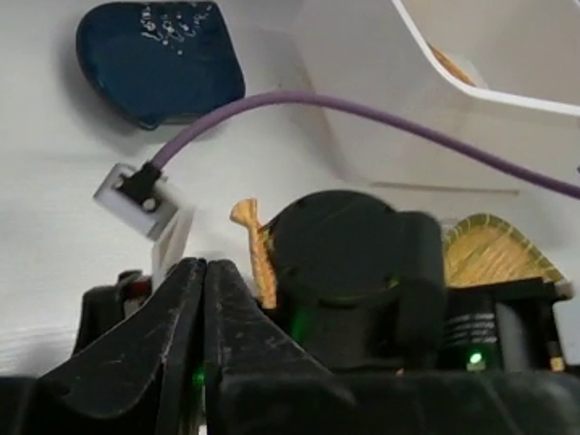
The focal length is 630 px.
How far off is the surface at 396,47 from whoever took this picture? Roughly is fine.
0.54 metres
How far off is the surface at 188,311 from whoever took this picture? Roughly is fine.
0.11 metres
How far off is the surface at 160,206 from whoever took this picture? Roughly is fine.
0.31 metres
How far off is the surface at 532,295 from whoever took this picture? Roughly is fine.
0.31 metres
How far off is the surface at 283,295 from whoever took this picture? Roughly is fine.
0.25 metres
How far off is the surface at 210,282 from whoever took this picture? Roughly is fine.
0.12 metres
